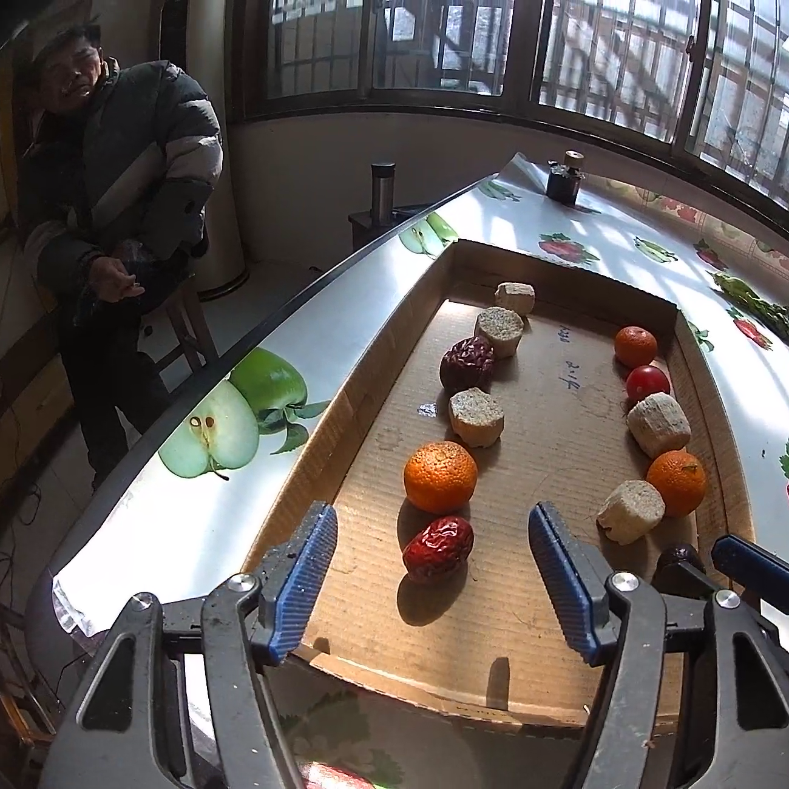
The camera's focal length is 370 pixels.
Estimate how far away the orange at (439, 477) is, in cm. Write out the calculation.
Actual size ≈ 3.0 cm
Edges: (403, 477), (476, 477)
Apparent size = 476 − 403 = 73 px
Distance = focal length × actual size ÷ apparent size = 370 × 3.0 ÷ 73 = 15.2 cm
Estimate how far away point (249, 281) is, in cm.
172.6
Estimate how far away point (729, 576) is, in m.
0.111
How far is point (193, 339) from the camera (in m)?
1.143
